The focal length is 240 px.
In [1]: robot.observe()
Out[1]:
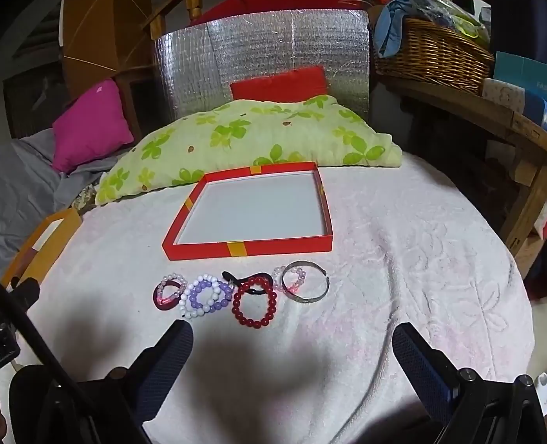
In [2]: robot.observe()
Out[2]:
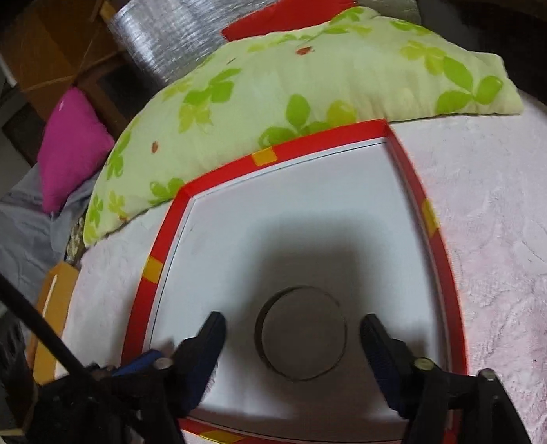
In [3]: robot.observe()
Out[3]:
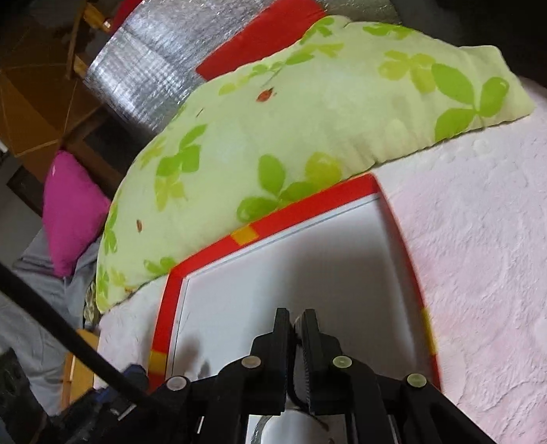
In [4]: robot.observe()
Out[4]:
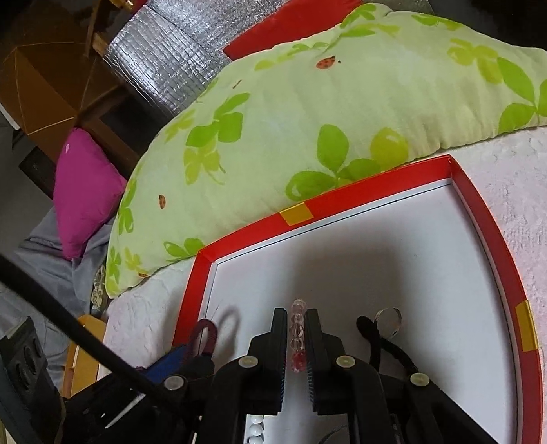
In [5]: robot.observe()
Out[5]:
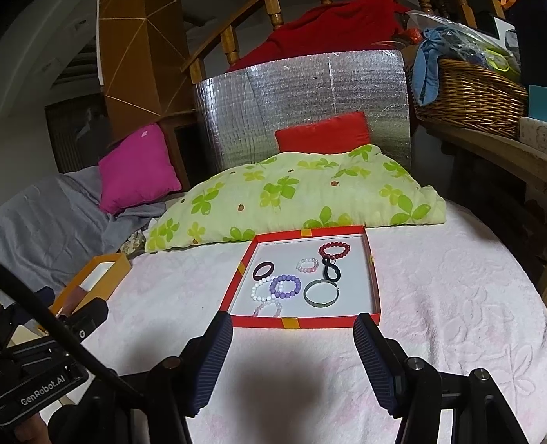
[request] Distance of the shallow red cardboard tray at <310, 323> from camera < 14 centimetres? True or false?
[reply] false
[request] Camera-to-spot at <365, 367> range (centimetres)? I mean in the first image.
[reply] 20.5 centimetres
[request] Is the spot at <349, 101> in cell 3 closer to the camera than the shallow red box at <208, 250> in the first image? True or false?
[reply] true
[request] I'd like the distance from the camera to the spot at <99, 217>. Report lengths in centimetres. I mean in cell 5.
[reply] 79.1 centimetres
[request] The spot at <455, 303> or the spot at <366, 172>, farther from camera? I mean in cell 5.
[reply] the spot at <366, 172>
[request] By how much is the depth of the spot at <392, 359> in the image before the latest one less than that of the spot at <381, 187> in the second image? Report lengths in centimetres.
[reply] 8.3 centimetres
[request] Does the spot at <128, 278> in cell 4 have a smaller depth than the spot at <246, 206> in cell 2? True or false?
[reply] false
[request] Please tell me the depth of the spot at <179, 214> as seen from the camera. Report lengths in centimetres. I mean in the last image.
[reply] 72.7 centimetres
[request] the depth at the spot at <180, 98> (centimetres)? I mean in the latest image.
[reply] 107.1 centimetres
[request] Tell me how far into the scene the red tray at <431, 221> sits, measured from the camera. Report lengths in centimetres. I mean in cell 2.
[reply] 12.8 centimetres
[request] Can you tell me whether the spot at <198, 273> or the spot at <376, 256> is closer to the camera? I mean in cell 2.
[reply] the spot at <376, 256>
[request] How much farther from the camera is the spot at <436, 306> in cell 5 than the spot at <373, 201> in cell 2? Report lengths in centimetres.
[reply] 12.9 centimetres
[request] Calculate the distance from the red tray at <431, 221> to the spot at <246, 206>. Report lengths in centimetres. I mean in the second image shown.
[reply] 17.9 centimetres
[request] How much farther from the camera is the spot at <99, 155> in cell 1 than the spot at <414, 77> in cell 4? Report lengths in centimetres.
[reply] 61.4 centimetres
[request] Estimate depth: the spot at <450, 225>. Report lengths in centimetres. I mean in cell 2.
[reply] 14.8 centimetres
